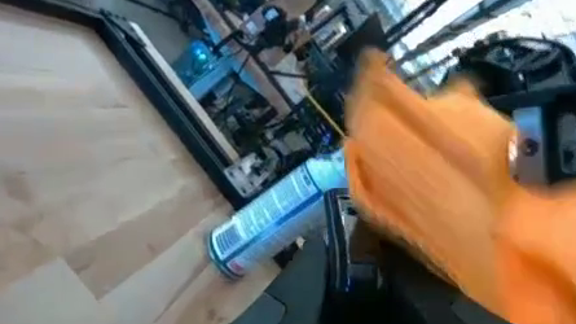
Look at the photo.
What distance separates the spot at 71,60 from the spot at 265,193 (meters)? ~0.287 metres
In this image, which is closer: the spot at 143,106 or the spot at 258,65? The spot at 143,106
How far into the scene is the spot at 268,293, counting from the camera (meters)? ~0.073 metres
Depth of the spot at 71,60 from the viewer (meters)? ~0.525 metres
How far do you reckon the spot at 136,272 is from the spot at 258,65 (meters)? ~1.955 metres
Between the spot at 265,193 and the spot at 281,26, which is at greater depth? The spot at 281,26
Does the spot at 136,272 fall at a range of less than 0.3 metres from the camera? No
